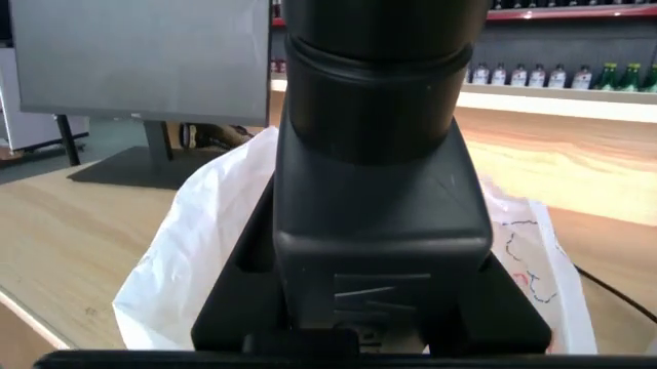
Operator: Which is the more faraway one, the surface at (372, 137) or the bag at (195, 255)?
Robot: The bag at (195, 255).
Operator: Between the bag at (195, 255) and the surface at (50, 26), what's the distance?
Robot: 0.663 m.
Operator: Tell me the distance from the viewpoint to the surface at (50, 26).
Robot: 0.597 m.
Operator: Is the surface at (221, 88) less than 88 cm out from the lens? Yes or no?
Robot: Yes.
